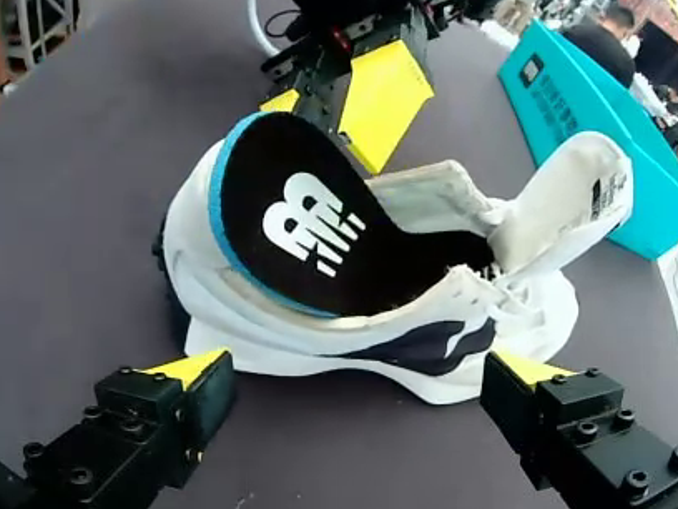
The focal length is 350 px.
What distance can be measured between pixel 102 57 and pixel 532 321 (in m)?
0.466

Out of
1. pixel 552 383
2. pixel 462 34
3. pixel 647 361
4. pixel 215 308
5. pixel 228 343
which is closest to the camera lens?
pixel 552 383

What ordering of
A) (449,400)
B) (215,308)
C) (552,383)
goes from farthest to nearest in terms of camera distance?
(449,400)
(215,308)
(552,383)

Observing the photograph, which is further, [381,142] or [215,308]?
[215,308]

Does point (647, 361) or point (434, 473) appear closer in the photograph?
point (434, 473)

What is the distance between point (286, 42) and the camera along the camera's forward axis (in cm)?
37.9

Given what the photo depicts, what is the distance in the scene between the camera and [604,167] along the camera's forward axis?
12.4 centimetres

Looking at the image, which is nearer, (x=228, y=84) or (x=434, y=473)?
(x=434, y=473)

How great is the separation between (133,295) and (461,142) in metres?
0.368

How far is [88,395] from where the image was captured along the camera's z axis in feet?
0.499

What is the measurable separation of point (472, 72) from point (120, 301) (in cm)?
60.3

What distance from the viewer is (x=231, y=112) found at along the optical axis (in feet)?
0.955

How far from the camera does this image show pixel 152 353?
179 millimetres

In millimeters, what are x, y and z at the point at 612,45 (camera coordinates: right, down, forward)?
(1324, -995, 1082)

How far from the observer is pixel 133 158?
0.235 metres

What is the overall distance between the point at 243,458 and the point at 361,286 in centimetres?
12.3

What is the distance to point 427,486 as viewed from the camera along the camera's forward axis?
0.606 feet

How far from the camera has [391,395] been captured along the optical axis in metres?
0.212

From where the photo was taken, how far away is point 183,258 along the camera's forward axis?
5.34 inches

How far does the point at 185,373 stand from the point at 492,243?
155 mm

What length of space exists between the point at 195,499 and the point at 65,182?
234mm

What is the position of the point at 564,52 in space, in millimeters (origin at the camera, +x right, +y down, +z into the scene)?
(328, -292, 372)

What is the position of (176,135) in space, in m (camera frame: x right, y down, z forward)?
(-0.137, -0.097, 0.259)
